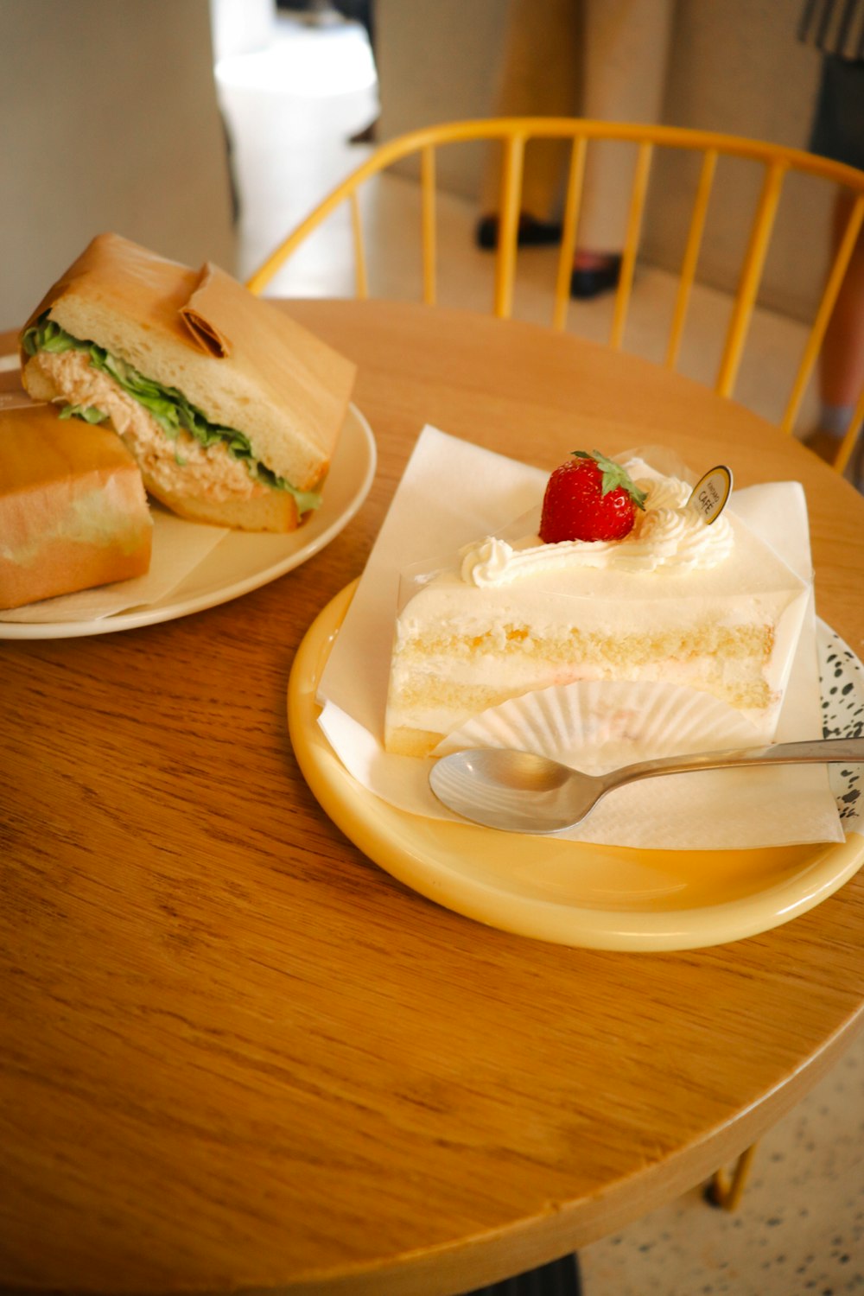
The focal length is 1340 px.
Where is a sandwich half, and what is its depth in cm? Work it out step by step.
Location: (192, 384)
Edge pixels: (52, 288), (324, 474)
Apparent size = sqrt((324 - 52)^2 + (474 - 288)^2) = 330 px
Real size ≈ 13.1 cm
Depth = focal length * real size / apparent size = 1340 * 13.1 / 330 = 53.2 cm
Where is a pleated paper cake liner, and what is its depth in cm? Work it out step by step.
Location: (607, 723)
Edge pixels: (436, 746), (752, 723)
Apparent size = sqrt((752 - 436)^2 + (746 - 723)^2) = 317 px
Real size ≈ 10.1 cm
Depth = focal length * real size / apparent size = 1340 * 10.1 / 317 = 42.7 cm
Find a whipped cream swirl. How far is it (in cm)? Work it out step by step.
Location: (633, 552)
Edge pixels: (460, 570), (729, 524)
Apparent size = sqrt((729 - 460)^2 + (570 - 524)^2) = 273 px
Real size ≈ 8.8 cm
Depth = focal length * real size / apparent size = 1340 * 8.8 / 273 = 43.2 cm
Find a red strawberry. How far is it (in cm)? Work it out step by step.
Location: (589, 500)
Edge pixels: (540, 518), (632, 485)
Apparent size = sqrt((632 - 540)^2 + (518 - 485)^2) = 98 px
Real size ≈ 3.2 cm
Depth = focal length * real size / apparent size = 1340 * 3.2 / 98 = 43.8 cm
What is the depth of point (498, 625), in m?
0.43
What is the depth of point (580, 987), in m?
0.38
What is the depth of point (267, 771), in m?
0.44
